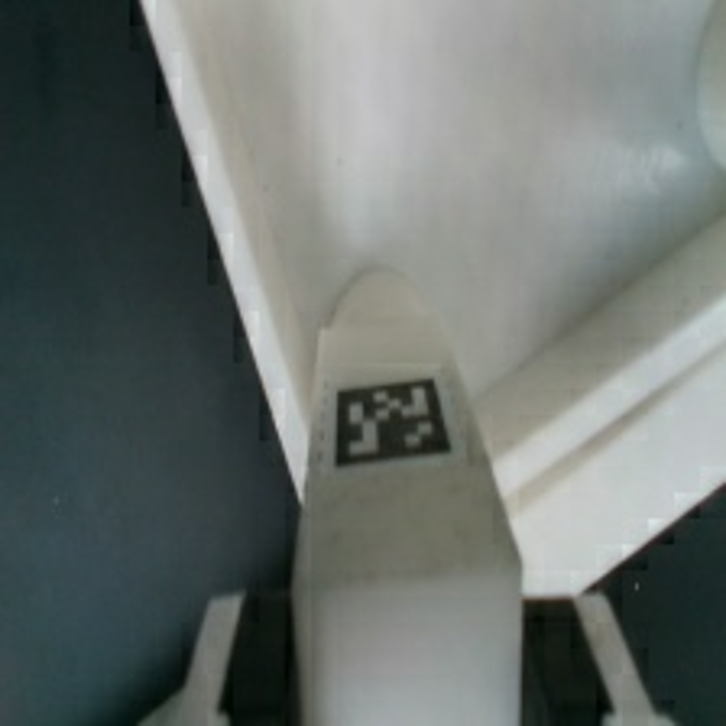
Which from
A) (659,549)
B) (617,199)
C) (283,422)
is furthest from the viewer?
(659,549)

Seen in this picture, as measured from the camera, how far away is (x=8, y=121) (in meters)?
0.140

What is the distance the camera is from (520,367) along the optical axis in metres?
0.154

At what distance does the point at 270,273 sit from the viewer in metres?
0.130

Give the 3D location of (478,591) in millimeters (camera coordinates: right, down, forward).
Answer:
(14, 17, 65)

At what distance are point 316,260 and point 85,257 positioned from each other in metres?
0.066

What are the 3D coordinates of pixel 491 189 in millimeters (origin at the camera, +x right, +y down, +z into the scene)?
(35, -27, 145)

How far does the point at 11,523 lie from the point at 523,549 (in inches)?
6.11

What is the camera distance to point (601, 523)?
0.136m

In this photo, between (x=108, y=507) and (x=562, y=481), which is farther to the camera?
(x=108, y=507)

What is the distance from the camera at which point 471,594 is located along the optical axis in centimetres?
6.5

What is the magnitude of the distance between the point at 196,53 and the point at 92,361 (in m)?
0.069

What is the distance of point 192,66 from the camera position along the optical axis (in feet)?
0.366

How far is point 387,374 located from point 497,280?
6.4cm

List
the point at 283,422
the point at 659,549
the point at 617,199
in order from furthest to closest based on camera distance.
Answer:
the point at 659,549
the point at 617,199
the point at 283,422

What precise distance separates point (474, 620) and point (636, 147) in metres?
0.113

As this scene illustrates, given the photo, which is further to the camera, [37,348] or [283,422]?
[37,348]

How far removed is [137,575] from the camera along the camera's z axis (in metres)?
0.166

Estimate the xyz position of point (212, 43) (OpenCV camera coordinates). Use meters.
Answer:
(-0.041, -0.046, 0.135)

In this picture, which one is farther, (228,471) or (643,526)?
(228,471)

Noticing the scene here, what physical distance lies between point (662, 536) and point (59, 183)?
0.195 meters

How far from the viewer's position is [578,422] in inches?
5.14

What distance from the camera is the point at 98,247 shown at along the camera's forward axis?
14.7 centimetres
